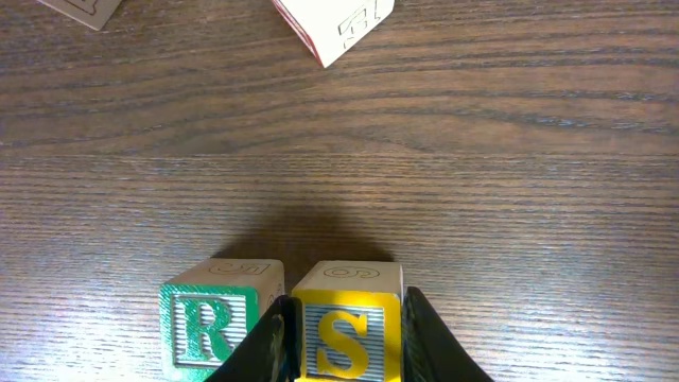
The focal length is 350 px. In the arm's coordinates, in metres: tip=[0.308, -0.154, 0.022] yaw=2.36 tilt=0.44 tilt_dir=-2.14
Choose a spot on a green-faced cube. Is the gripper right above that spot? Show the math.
Green-faced cube: at (218, 297)
Going straight down, the gripper lands at: (345, 280)
Offset right in the picture ≈ -0.035 m
Offset up in the picture ≈ 0.002 m
Picture right, in the arm's axes = (cos(yaw), sin(yaw)) = (cos(2.36), sin(2.36)) = (-0.710, 0.704)
Picture up, in the arm's axes = (-sin(yaw), cos(yaw)) = (-0.704, -0.710)
Move = offset right × picture right + offset up × picture up = -0.035 × (-0.710, 0.704) + 0.002 × (-0.704, -0.710) = (0.023, -0.026) m
Target = tip + move = (0.308, -0.154) + (0.023, -0.026) = (0.331, -0.180) m
Length of the move = √(0.023² + (-0.026)²) = 0.035 m
Lined up (within 0.02 m)? 0.035 ≥ 0.02, so no
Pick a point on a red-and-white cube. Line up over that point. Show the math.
Red-and-white cube: at (331, 22)
Going straight down, the gripper lands at: (345, 280)
Offset right in the picture ≈ -0.003 m
Offset up in the picture ≈ 0.080 m
Picture right, in the arm's axes = (cos(yaw), sin(yaw)) = (cos(2.36), sin(2.36)) = (-0.710, 0.704)
Picture up, in the arm's axes = (-sin(yaw), cos(yaw)) = (-0.704, -0.710)
Move = offset right × picture right + offset up × picture up = -0.003 × (-0.710, 0.704) + 0.080 × (-0.704, -0.710) = (-0.054, -0.059) m
Target = tip + move = (0.308, -0.154) + (-0.054, -0.059) = (0.254, -0.213) m
Length of the move = √((-0.054)² + (-0.059)²) = 0.080 m
Already lined up (within 0.02 m)? 0.080 ≥ 0.02, so no
